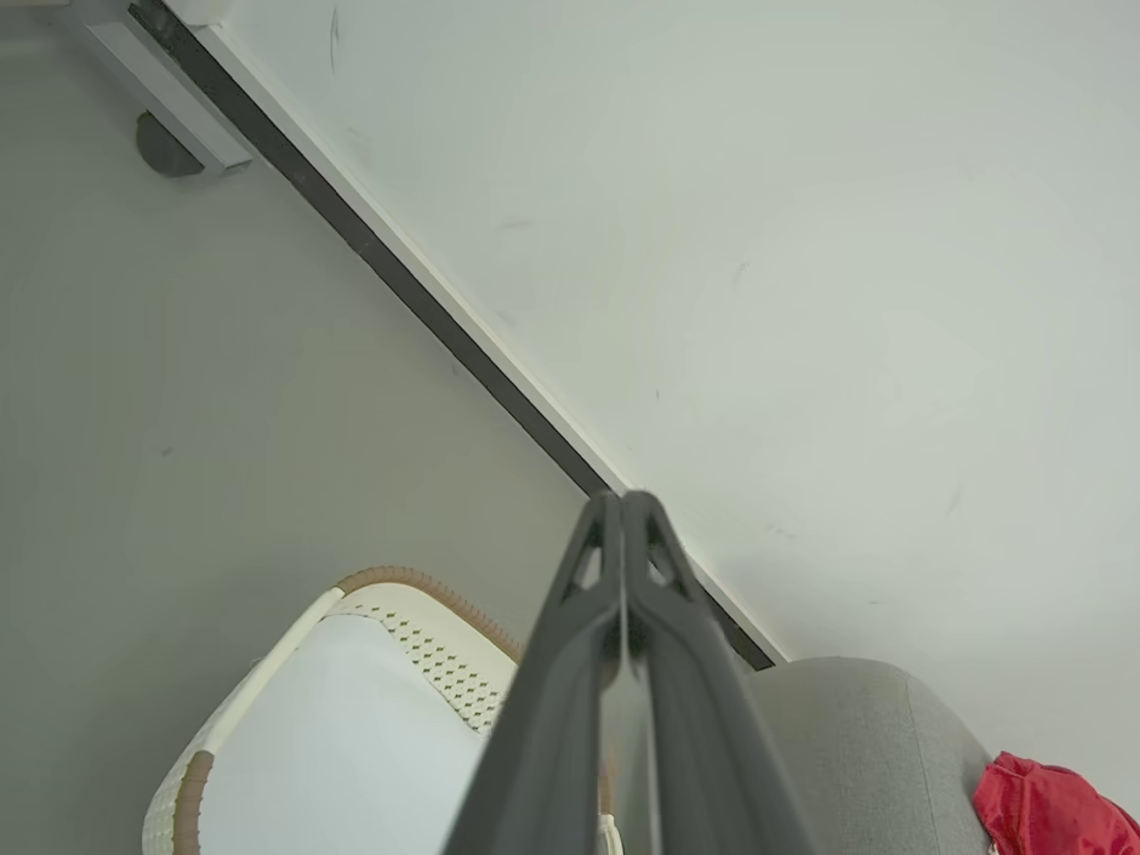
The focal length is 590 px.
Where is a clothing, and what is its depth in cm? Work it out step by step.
Pixel: (1060, 827)
Endpoints: (978, 812), (1127, 812)
Apparent span = 1127 - 978 = 149 px
Actual span ≈ 13.0 cm
Depth = focal length × actual span / apparent span = 590 × 13.0 / 149 = 51.5 cm
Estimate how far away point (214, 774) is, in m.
0.348
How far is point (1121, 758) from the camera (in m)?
1.012
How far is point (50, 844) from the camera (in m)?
0.332
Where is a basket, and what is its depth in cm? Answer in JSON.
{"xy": [414, 585], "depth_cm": 43.8}
